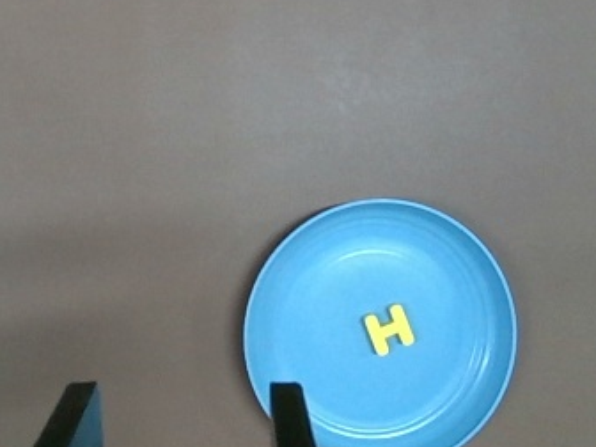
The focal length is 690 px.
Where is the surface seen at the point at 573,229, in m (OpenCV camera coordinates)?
(0.208, 0.003, 0.547)

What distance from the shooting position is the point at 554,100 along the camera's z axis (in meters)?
0.54

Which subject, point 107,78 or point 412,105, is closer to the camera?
point 107,78

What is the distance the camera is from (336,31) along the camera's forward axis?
1.669 ft

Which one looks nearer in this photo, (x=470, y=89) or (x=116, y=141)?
(x=116, y=141)

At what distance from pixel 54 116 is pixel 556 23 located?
1.263 ft

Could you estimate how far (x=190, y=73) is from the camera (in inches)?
19.54

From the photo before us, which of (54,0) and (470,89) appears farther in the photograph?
(470,89)

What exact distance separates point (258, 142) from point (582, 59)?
0.842 ft

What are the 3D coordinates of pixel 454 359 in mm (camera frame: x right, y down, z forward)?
(115, 100, 535)

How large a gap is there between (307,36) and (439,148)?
0.426ft

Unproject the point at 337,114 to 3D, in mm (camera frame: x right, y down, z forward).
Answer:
(29, -82, 514)

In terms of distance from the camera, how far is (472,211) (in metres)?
0.54

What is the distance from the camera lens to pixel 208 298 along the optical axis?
0.51m

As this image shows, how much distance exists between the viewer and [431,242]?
52.4 cm

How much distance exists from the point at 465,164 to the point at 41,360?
1.145 ft

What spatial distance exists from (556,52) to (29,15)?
397mm

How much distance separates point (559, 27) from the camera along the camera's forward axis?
532 millimetres

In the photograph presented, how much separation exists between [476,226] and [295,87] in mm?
172

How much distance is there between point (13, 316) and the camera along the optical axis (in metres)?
0.49

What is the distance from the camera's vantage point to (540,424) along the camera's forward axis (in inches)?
21.92
